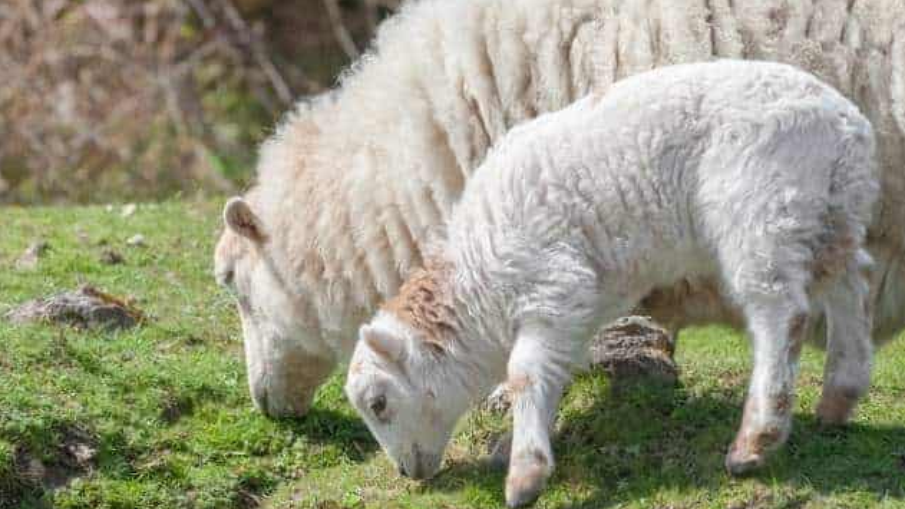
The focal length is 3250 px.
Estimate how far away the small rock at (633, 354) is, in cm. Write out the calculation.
Edges: (590, 350), (675, 350)
Physical size ≈ 32.3 cm
Apparent size = 675 - 590 = 85 px
Depth = focal length × physical size / apparent size = 3250 × 32.3 / 85 = 1235.0 cm
